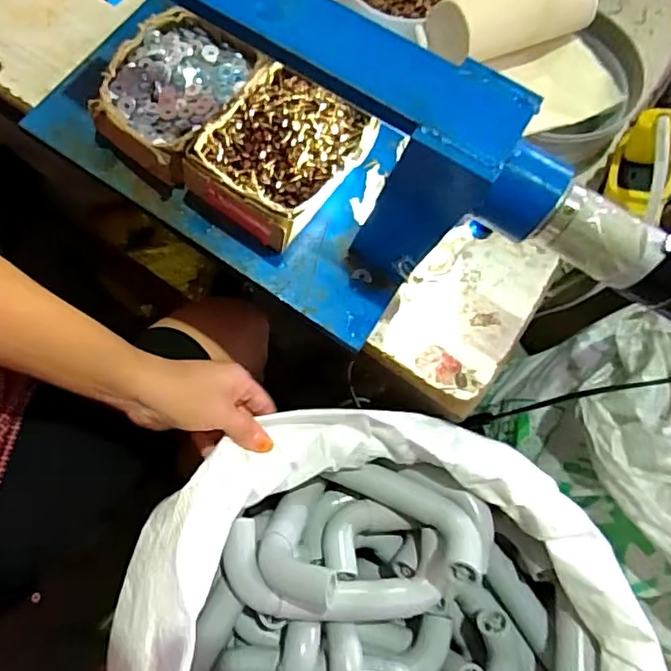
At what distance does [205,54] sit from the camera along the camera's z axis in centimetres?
47.4

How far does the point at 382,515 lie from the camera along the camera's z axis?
51.4 cm

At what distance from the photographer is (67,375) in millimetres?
383

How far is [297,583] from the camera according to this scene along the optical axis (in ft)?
1.375

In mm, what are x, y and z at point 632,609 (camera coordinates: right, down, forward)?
(208, 197, 489)

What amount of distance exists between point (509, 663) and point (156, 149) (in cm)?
49.4

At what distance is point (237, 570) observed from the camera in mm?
430

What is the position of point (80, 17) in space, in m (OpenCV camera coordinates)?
(-0.254, -0.320, 0.507)

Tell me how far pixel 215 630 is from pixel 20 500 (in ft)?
0.810

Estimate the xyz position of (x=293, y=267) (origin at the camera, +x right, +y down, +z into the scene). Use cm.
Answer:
(-3.8, -5.7, 46.0)

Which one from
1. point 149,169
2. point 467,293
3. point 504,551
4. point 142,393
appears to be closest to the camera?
point 142,393

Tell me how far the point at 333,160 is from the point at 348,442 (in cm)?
22.4

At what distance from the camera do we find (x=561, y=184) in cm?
35.0

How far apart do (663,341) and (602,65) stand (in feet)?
0.960

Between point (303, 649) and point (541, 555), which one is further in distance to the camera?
point (541, 555)

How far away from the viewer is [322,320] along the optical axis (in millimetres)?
450

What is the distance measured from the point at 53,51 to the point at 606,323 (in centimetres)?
74.6

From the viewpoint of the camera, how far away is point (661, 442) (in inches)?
24.59

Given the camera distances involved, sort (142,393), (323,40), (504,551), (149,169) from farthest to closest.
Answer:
(504,551) > (149,169) > (142,393) > (323,40)

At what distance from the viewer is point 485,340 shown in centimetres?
49.0

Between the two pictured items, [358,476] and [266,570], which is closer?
[266,570]

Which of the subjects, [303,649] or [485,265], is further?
[485,265]

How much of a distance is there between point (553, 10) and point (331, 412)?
38.2 cm
